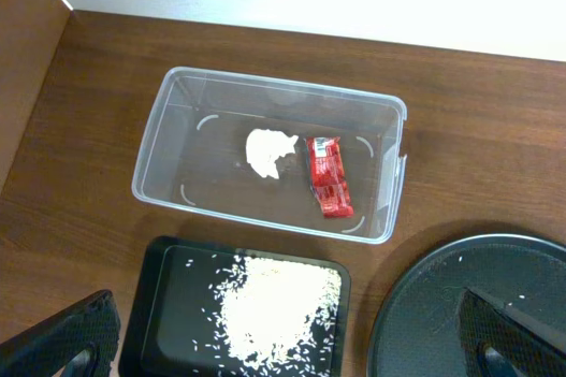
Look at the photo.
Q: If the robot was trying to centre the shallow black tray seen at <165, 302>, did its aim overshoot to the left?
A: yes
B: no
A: B
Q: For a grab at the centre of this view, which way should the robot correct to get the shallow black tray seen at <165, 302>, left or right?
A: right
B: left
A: B
